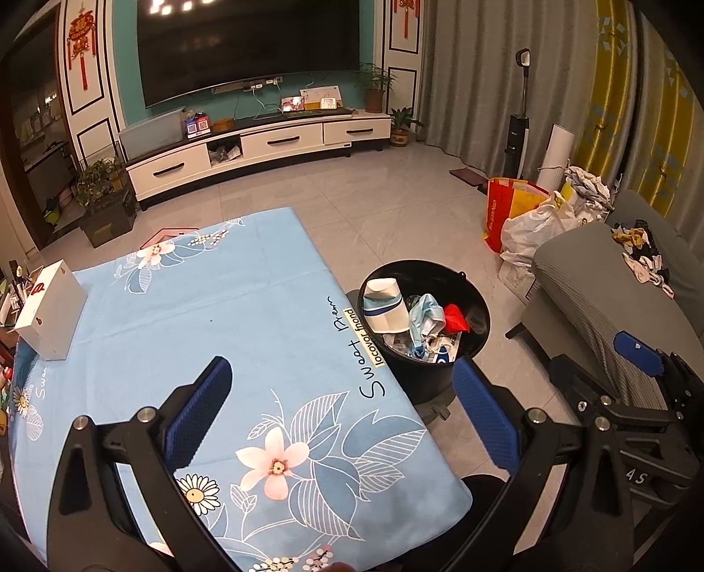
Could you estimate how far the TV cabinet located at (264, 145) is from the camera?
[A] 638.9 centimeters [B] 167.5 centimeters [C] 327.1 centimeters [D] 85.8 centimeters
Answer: [B] 167.5 centimeters
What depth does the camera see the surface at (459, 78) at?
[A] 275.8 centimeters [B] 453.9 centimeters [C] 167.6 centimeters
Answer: [C] 167.6 centimeters
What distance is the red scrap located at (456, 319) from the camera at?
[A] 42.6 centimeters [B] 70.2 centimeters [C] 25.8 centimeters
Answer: [A] 42.6 centimeters
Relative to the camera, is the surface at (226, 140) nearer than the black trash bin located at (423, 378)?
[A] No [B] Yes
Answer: [A] No
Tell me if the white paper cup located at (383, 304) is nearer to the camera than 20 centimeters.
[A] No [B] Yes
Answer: [A] No
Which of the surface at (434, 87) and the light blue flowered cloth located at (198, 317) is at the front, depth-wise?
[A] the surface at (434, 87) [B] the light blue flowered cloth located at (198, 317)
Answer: [B] the light blue flowered cloth located at (198, 317)
